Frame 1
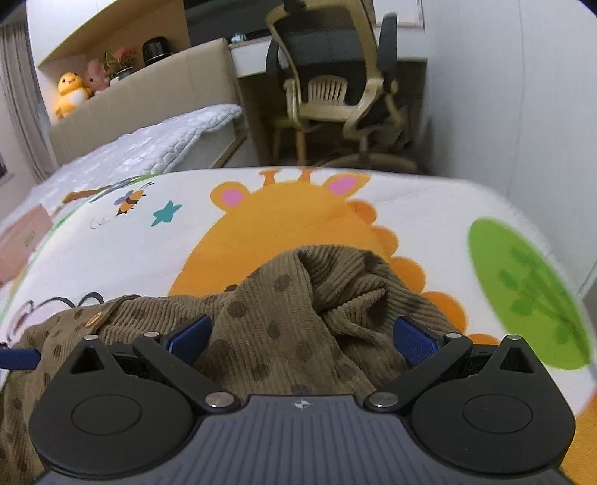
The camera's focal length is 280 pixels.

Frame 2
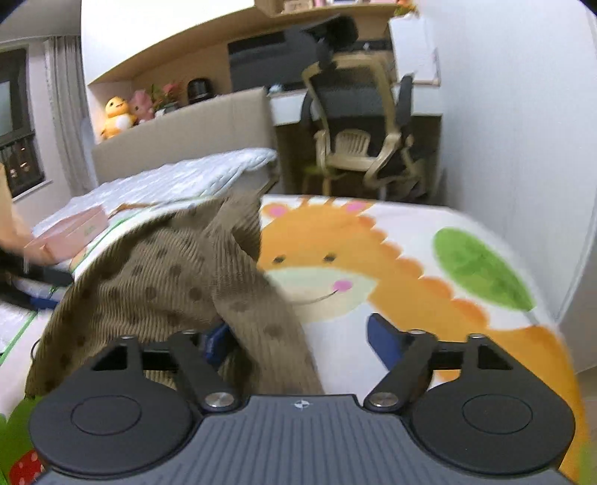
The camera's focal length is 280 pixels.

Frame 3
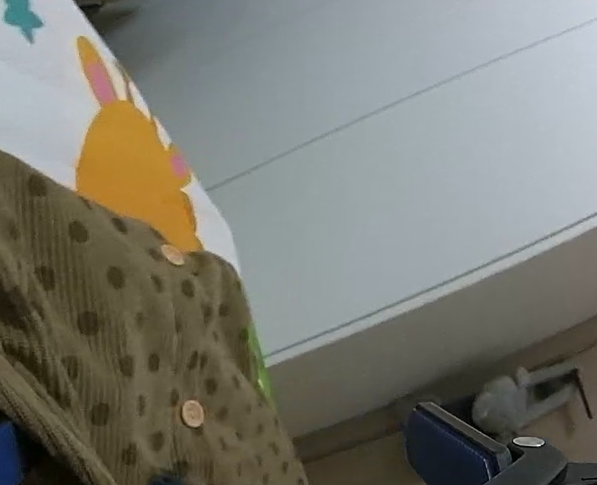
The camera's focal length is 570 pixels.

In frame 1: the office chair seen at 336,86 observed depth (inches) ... 37
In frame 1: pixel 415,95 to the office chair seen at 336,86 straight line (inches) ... 22
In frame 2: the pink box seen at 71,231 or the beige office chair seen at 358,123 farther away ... beige office chair
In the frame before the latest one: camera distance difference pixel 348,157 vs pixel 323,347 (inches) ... 40
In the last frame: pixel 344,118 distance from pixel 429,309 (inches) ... 17
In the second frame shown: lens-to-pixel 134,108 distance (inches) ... 72
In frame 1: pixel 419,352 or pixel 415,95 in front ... pixel 419,352
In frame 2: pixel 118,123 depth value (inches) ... 66
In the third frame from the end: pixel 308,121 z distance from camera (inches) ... 45
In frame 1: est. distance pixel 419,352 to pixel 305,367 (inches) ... 2
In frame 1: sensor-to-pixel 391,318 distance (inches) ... 6
